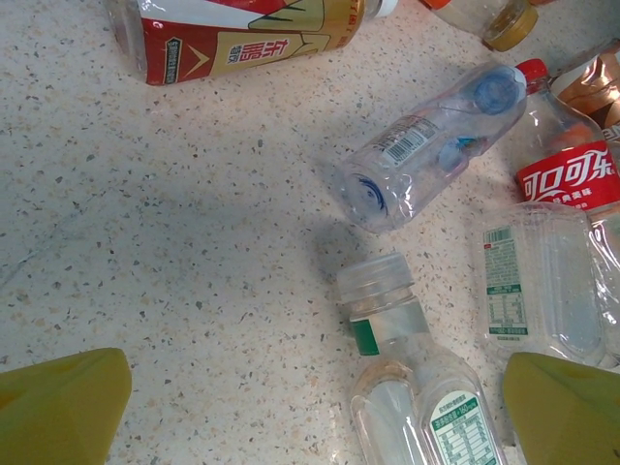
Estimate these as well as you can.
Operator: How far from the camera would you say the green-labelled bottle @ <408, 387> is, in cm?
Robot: 17.7
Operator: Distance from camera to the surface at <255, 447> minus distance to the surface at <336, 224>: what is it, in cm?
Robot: -5.0
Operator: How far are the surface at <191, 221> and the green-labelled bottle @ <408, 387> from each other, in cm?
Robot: 14.1
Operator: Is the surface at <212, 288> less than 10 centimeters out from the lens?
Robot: no
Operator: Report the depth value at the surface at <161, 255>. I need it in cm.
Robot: 19.9
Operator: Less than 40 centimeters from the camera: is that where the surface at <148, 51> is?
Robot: yes
